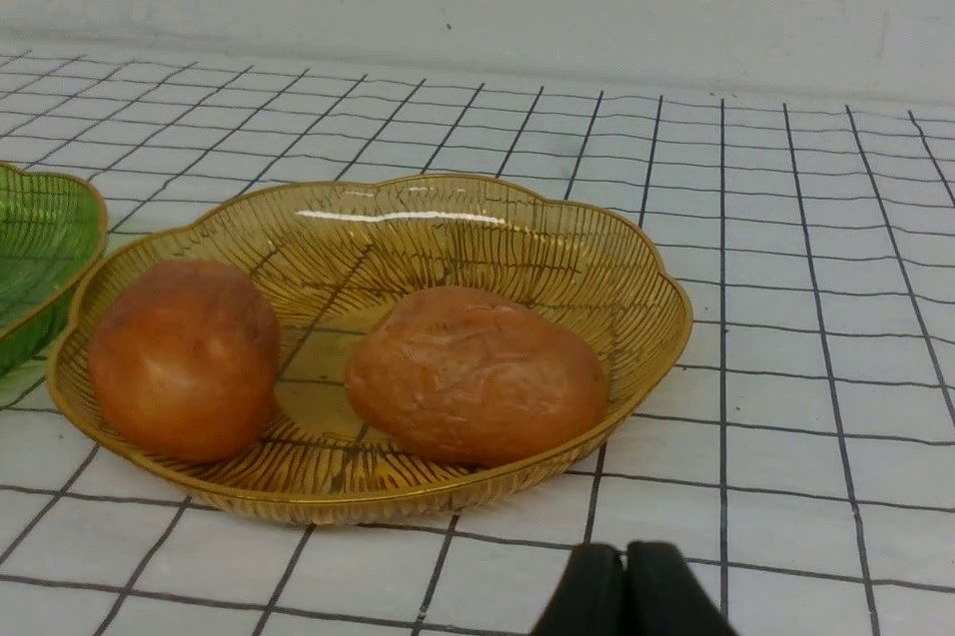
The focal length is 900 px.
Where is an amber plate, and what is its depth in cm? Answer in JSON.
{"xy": [339, 246], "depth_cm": 46.2}
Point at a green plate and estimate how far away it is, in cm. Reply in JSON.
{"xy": [19, 218], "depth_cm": 47.2}
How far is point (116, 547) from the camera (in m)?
0.311
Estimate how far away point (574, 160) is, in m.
0.609
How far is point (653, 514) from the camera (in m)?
0.332
